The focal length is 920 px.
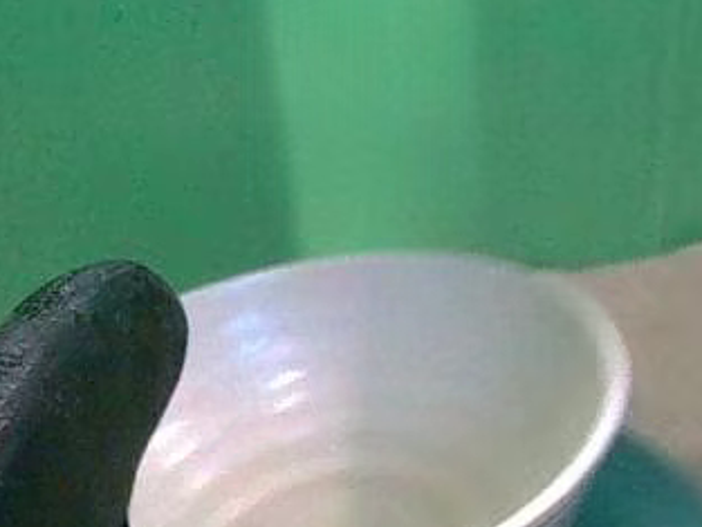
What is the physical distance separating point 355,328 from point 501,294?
0.160ft

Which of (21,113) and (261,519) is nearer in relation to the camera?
(261,519)

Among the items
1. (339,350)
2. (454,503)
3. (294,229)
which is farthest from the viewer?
(294,229)

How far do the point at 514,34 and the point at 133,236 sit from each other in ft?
0.568

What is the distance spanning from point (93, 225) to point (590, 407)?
0.747 feet

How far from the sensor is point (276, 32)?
1.134ft

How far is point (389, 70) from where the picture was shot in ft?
1.177

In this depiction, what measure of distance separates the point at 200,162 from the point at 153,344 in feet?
0.906

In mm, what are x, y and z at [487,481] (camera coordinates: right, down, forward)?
(36, 58, 244)

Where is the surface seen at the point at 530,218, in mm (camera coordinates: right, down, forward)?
(79, -20, 399)

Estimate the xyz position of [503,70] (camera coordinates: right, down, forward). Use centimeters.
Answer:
(6.2, -7.8, 36.6)

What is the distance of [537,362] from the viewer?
240 mm

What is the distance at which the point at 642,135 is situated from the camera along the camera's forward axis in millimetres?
389

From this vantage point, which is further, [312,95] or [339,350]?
[312,95]

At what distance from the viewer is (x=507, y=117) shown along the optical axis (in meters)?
0.375

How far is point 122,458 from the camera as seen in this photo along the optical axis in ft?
0.280

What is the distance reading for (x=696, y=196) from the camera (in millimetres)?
408

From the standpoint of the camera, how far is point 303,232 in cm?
38.4

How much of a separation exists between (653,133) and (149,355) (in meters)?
0.340

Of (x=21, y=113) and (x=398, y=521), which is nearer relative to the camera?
(x=398, y=521)

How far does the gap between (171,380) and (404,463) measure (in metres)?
0.174

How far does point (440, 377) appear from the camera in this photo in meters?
0.266

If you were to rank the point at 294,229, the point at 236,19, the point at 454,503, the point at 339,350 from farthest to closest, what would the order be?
the point at 294,229
the point at 236,19
the point at 339,350
the point at 454,503
